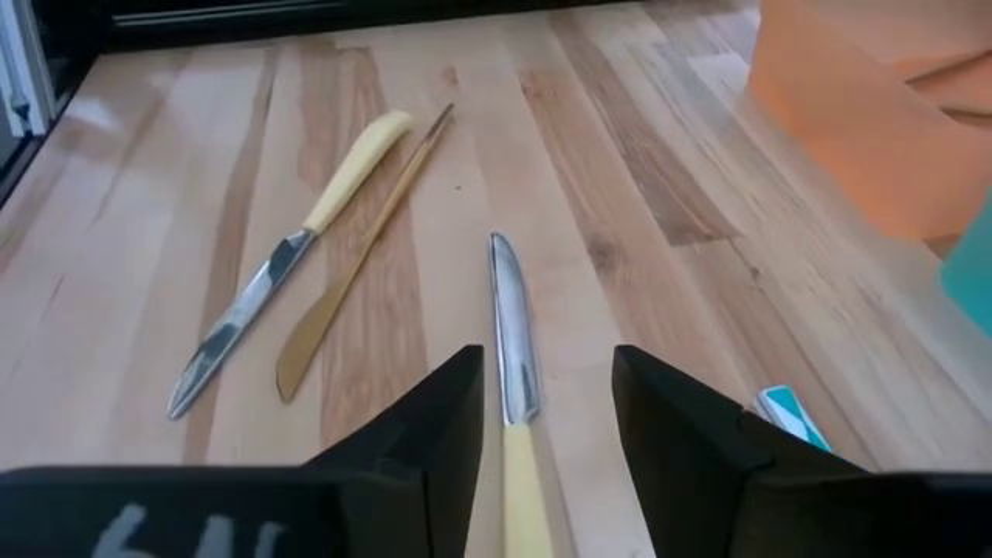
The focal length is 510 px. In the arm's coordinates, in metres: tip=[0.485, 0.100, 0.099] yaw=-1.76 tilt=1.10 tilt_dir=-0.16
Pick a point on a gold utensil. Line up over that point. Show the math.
Gold utensil: at (301, 346)
Spot straight below the gripper: (546, 523)
Error right in the picture: about -0.107 m
Error up in the picture: about 0.071 m
Picture right, in the arm's axes = (cos(yaw), sin(yaw)) = (cos(-1.76), sin(-1.76)) = (-0.188, -0.982)
Picture up, in the arm's axes = (-sin(yaw), cos(yaw)) = (0.982, -0.188)
Move = error right * picture right + error up * picture up = -0.107 * (-0.188, -0.982) + 0.071 * (0.982, -0.188) = (0.090, 0.092) m
Target = tip + move = (0.485, 0.100) + (0.090, 0.092) = (0.575, 0.192) m
Distance to move = sqrt(0.090^2 + 0.092^2) = 0.129 m
Lined up before moving (within 0.02 m)? 0.129 >= 0.02, so no
